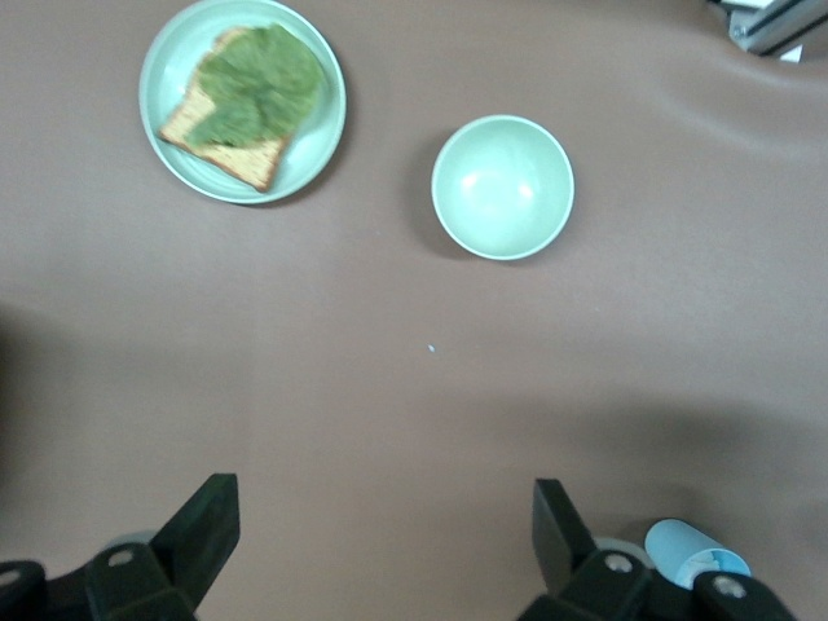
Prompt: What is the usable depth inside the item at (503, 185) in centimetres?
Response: Around 4.2 cm.

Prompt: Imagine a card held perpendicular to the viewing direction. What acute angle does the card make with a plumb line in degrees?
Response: Around 85 degrees.

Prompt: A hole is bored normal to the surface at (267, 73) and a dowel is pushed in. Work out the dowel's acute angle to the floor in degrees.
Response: Around 85 degrees.

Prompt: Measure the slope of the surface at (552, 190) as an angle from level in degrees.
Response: Around 57 degrees.

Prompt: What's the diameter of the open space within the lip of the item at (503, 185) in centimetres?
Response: Around 12.9 cm.

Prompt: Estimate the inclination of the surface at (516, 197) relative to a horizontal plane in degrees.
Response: Around 9 degrees.

